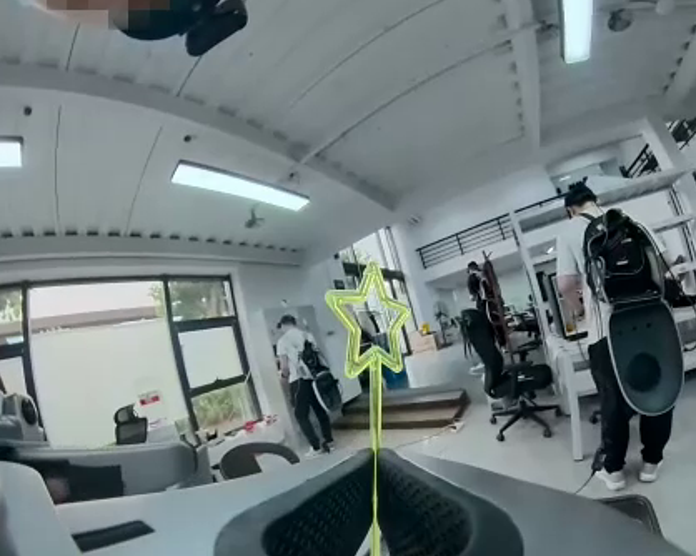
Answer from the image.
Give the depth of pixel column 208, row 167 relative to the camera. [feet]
5.3
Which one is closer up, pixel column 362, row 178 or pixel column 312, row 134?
pixel column 312, row 134
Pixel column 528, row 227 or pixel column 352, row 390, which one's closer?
pixel column 528, row 227
